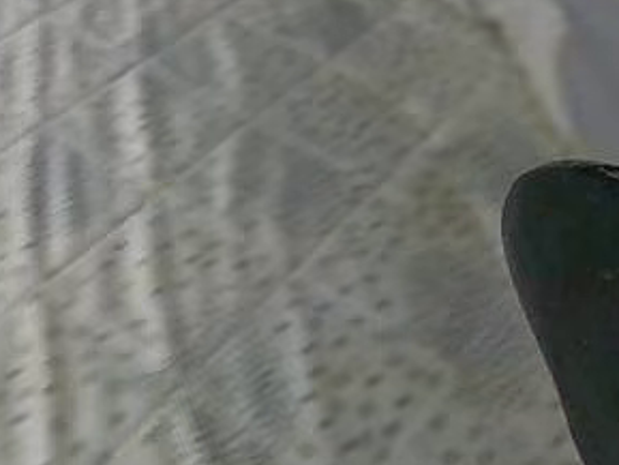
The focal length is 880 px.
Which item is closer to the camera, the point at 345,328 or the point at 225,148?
the point at 345,328

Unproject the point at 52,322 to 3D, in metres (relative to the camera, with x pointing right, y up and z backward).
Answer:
(-0.138, -0.049, -0.461)

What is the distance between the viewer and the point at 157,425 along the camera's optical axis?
0.433m

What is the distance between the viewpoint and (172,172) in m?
0.549

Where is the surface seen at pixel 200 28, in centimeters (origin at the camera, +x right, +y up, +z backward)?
(-8.4, 15.5, -65.4)

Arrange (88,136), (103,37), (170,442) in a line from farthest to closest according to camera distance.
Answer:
(103,37), (88,136), (170,442)

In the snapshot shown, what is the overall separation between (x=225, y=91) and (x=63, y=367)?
0.245 metres

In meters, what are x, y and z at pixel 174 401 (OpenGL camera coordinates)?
(-0.069, -0.085, -0.442)

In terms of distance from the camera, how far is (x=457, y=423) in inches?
18.29

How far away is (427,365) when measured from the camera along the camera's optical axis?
0.484 m

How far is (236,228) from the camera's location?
525mm

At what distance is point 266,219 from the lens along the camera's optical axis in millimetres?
534

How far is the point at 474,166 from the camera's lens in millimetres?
599

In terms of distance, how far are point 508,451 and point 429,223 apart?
0.493ft

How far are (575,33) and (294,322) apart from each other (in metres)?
0.276

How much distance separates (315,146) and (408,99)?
0.091 meters

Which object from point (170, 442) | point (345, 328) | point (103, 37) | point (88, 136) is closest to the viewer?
point (170, 442)

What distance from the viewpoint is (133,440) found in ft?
1.396

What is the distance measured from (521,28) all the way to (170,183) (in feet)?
0.950

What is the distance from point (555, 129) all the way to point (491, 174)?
0.072 meters

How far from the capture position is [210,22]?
662 millimetres

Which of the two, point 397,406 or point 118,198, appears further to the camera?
point 118,198

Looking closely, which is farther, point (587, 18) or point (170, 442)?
point (587, 18)
